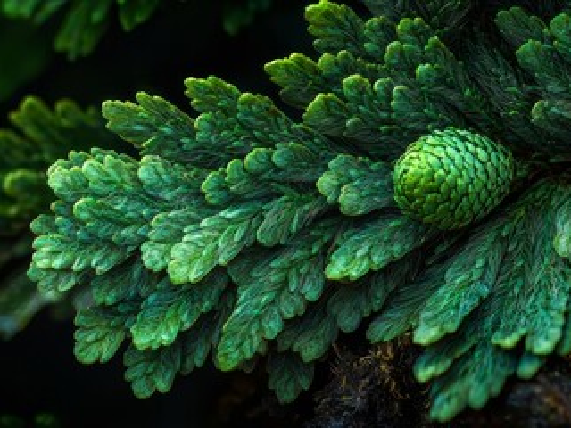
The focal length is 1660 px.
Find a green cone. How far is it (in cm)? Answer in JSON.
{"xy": [452, 177], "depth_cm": 28.3}
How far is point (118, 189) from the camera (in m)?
0.299
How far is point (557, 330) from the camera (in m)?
0.272
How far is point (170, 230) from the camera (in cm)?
29.4
